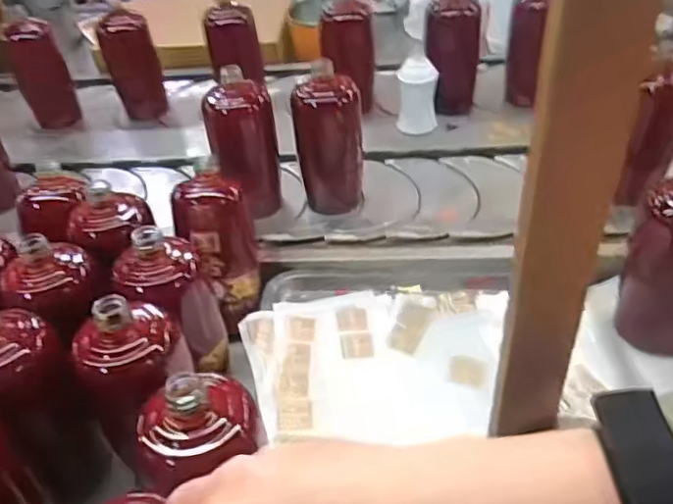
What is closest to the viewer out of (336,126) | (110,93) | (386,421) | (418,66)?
(386,421)

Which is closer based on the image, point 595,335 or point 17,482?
point 17,482

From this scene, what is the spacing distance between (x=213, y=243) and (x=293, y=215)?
0.620 feet

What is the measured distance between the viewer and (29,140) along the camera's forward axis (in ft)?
3.126

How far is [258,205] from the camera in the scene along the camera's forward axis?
746 millimetres

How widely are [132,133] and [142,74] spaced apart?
4.04 inches

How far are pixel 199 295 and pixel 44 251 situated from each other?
0.453 ft

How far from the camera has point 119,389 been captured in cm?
42.6

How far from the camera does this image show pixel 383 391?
0.576 m

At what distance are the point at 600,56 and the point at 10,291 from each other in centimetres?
48.2

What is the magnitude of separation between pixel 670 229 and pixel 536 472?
39.6cm

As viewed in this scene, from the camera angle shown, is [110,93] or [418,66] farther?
[110,93]

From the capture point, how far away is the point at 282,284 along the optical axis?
67.2 centimetres

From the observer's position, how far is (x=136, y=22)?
3.063 feet

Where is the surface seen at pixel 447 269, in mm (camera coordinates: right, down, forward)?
(129, 20, 675)

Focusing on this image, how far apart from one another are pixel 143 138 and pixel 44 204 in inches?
14.40

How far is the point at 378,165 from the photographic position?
845 mm

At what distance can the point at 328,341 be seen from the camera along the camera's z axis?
62.0 cm

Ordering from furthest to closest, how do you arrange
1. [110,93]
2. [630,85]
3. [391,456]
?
[110,93]
[630,85]
[391,456]

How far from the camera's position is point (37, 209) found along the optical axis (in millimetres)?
613

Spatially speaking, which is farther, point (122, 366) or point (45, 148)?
point (45, 148)

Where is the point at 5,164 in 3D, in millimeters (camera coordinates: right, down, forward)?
(-472, -125, 830)

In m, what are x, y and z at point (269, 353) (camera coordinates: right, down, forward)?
(-0.069, 0.105, 0.599)
